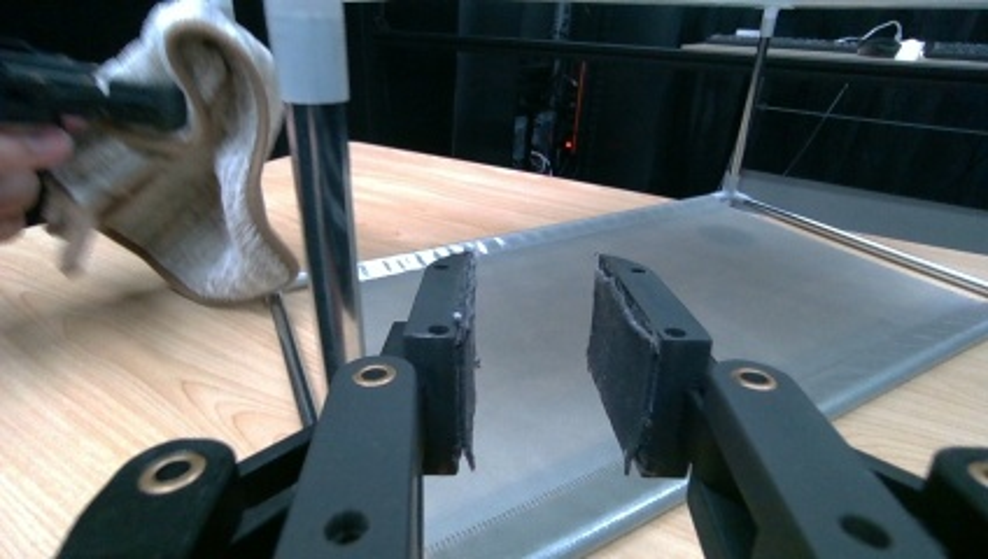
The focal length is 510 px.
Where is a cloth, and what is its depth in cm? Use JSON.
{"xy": [159, 189], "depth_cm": 31.7}
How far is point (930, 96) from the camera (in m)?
1.455
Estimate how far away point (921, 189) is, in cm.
153.9
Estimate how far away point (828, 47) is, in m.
1.164
